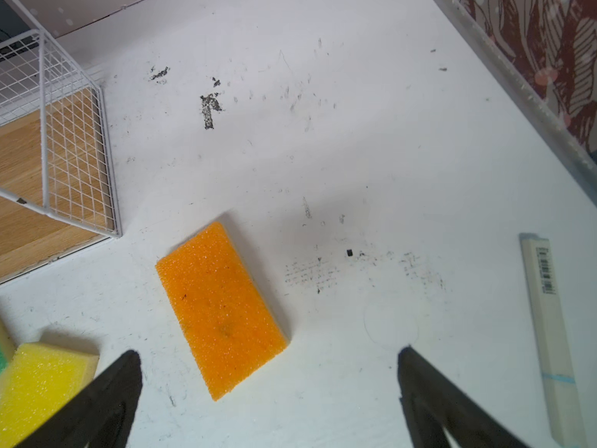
fingertips to the lone orange sponge near column 223, row 308, forward component along the gripper's pointing direction only? Reply in plain English.
That'd be 9.7cm.

Measure the sideways offset of the lone orange sponge near column 223, row 308 from the jaws. Reply in plain English.
Looks like 3.6cm to the left.

